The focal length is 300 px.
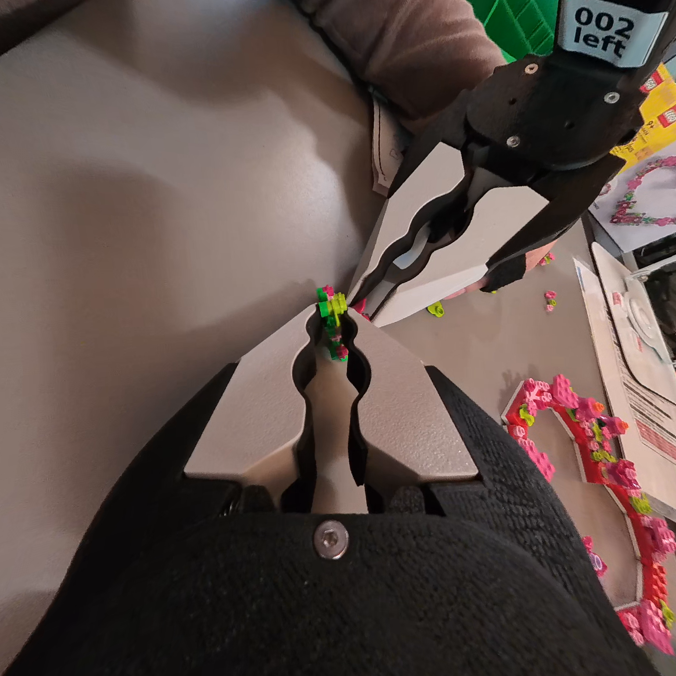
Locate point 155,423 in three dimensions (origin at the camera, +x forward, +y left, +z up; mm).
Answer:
(114, 71, -33)

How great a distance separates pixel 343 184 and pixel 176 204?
0.118 metres

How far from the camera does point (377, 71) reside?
0.244 m

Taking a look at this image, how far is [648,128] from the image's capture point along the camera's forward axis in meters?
0.413

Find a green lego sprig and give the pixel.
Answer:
(334,324)

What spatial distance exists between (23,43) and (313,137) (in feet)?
0.497

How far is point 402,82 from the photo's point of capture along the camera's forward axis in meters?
0.241

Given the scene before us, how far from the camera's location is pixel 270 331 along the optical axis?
150 millimetres

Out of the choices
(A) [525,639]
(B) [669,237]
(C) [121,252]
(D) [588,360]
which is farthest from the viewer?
(B) [669,237]

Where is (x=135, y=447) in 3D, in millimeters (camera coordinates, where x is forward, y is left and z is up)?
(109, 75, -40)

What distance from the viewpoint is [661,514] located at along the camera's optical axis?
11.39 inches

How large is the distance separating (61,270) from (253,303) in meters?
0.075

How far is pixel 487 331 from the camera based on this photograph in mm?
247

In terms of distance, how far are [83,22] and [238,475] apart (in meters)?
0.241

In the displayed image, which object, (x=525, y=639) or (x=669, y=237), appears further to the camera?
(x=669, y=237)

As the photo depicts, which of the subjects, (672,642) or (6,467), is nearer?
(6,467)

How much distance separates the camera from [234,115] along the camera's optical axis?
0.598ft

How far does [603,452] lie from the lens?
9.74 inches
